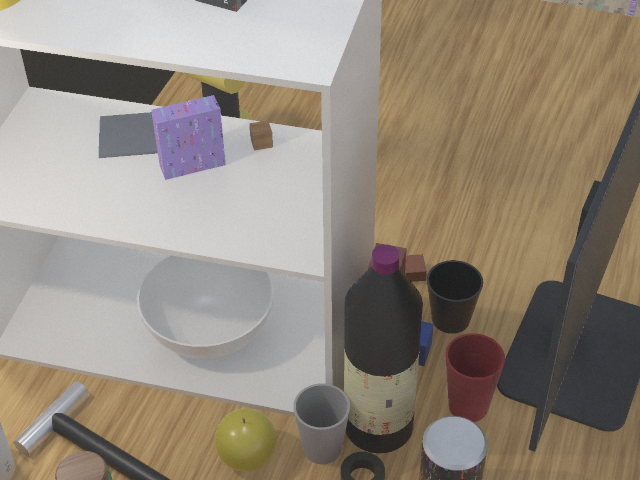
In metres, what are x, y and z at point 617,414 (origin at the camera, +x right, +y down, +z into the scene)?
(0.377, 0.221, 1.431)

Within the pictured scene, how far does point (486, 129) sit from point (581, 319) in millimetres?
588

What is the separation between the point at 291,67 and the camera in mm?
1079

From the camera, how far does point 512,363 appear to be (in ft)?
4.892

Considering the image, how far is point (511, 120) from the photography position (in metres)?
1.860

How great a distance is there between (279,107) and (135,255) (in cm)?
40.3

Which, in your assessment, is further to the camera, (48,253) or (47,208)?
(48,253)

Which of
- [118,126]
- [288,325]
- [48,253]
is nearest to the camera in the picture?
[118,126]

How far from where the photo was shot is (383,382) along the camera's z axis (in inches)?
51.35

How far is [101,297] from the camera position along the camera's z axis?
1.584 meters

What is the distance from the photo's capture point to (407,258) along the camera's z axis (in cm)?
161.5

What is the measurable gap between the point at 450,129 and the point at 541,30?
0.333 m

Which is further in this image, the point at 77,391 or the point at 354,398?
the point at 77,391

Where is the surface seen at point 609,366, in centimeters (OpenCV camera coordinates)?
(38.0, 16.6, 148.5)

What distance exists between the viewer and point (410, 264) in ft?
5.270

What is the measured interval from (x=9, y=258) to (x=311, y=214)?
18.13 inches

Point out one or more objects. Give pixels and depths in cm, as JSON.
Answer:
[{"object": "cup", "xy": [321, 413], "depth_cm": 140.3}]

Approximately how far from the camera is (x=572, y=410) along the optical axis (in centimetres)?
143.7
